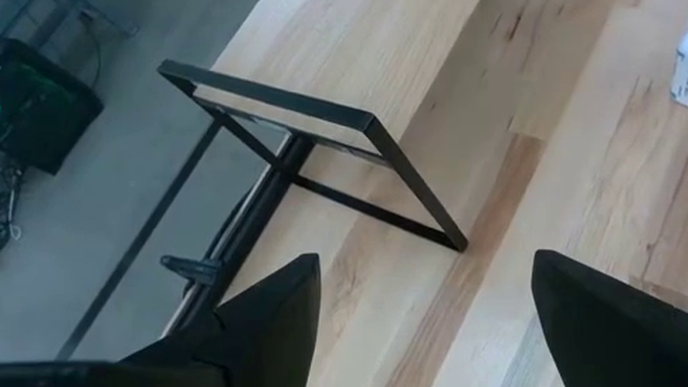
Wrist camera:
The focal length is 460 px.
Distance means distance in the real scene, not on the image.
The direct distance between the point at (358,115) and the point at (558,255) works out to 15 cm.
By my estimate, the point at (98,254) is 211 cm from the camera.
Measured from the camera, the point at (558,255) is 10 cm away.
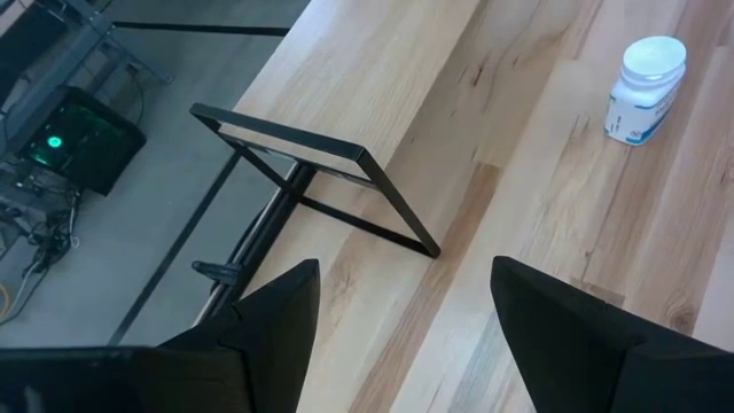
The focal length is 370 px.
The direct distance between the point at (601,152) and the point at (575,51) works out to 14 cm.
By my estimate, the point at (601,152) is 35 cm from the camera.
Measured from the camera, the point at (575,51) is 41 cm away.
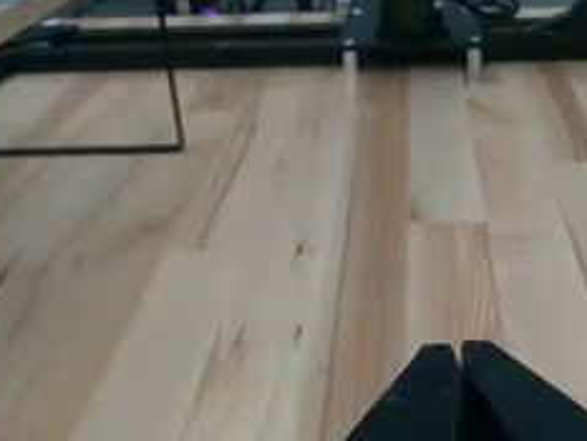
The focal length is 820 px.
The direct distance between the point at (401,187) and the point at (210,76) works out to 28 cm.
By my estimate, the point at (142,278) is 43 cm from the camera.
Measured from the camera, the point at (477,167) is 52 cm away.
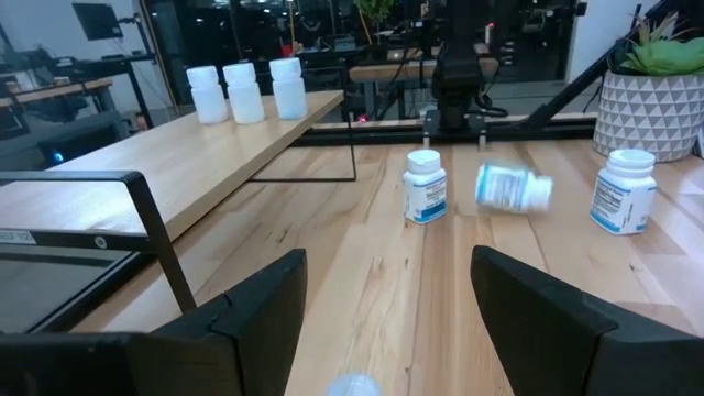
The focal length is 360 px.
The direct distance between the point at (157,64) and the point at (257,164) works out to 386 cm.
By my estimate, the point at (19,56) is 265 cm from the camera.
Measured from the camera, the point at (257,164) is 29 cm away.
